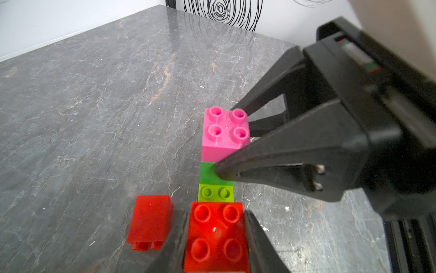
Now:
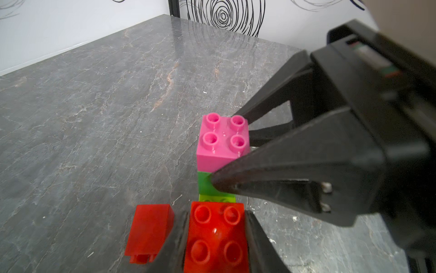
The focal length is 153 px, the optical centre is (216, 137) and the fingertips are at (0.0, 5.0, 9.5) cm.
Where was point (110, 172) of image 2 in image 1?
[109, 165]
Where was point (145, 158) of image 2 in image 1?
[143, 151]
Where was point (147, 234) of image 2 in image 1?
[147, 223]
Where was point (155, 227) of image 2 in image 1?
[155, 217]
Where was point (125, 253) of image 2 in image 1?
[126, 241]
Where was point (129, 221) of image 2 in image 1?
[129, 211]
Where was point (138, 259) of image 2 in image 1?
[140, 246]
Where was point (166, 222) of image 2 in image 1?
[166, 212]
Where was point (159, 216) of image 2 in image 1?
[158, 207]
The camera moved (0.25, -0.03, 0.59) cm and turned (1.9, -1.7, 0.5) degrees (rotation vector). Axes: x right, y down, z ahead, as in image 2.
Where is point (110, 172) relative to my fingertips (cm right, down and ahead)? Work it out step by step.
Same point in image 1: (109, 165)
Lens distortion: small
Corrected for the turn = (109, 165) rotated by (-1.9, 1.7, -0.5) degrees = (115, 171)
Shift in x = 115 - 110 = 5 px, too small to triangulate
Depth by eye: about 20.1 cm
Right of the camera: about -14.0 cm
Down from the camera: about 4.3 cm
From the fingertips = (right, down, depth) - fingertips = (-14.0, 4.3, 20.1) - (0.0, 5.0, 9.5) = (-14.0, -0.7, 10.6) cm
Would closing now pinch that exact spot? no
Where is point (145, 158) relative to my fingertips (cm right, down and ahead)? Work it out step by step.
Same point in image 1: (143, 151)
Lens distortion: small
Corrected for the turn = (143, 151) rotated by (-1.9, 1.7, -0.5) degrees = (148, 157)
Shift in x = 148 - 145 = 3 px, too small to triangulate
Depth by eye: about 21.7 cm
Right of the camera: about -10.1 cm
Down from the camera: about 2.7 cm
From the fingertips = (right, down, depth) - fingertips = (-10.1, 2.7, 21.7) - (0.0, 5.0, 9.5) = (-10.1, -2.3, 12.2) cm
Would closing now pinch that exact spot? no
